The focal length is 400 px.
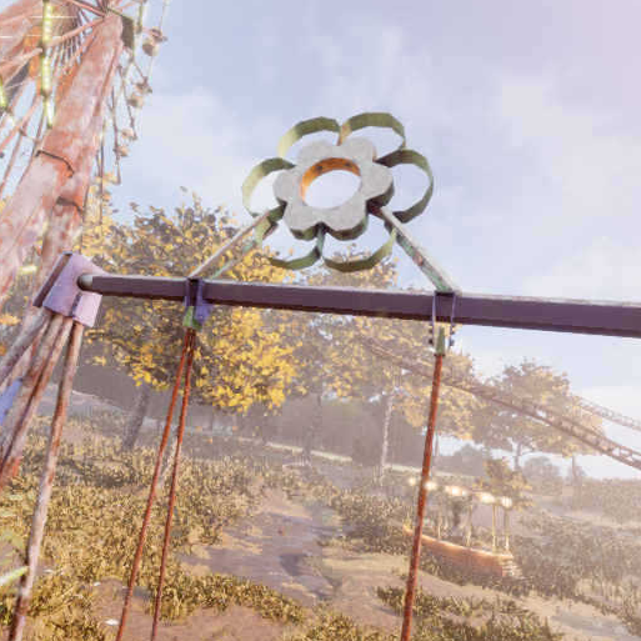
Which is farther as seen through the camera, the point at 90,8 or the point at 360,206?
the point at 90,8

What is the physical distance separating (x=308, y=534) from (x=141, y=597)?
21591 mm

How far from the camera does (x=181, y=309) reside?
3261cm

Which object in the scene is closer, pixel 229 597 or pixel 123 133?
pixel 229 597

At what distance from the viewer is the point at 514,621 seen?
1977cm

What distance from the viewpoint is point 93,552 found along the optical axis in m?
16.2

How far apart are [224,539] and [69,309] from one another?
1000 inches

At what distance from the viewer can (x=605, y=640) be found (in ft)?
67.6

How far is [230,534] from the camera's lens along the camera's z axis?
2606cm

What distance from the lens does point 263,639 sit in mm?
12234

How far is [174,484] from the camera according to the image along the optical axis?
226cm

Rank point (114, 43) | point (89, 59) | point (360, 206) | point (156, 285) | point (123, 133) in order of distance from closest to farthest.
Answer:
point (360, 206) < point (156, 285) < point (89, 59) < point (114, 43) < point (123, 133)

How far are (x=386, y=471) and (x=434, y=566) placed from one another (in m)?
50.5

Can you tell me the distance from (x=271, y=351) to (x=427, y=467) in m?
24.4

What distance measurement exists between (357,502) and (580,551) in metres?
20.2

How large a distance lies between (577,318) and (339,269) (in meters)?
1.14

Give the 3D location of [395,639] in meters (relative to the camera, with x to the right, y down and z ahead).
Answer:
(2.35, 10.24, 13.83)

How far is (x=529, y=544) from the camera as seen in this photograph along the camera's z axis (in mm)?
41040

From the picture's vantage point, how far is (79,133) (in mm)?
18416

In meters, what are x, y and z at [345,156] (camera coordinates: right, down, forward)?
(0.15, -1.03, 2.45)

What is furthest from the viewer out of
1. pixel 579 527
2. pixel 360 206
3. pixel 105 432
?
pixel 105 432

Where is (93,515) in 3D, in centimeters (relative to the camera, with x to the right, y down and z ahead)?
(-1151, 976, 2002)

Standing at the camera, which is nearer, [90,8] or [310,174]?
[310,174]
